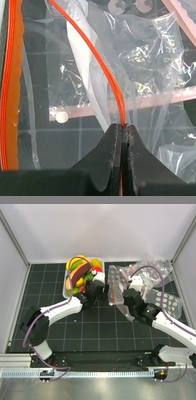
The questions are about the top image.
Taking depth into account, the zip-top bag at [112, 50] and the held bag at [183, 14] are 10 cm apart.
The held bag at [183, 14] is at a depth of 34 cm.
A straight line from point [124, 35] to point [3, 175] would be 36 cm long.
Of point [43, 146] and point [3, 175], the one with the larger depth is point [43, 146].
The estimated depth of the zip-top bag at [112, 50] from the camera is 38 cm.
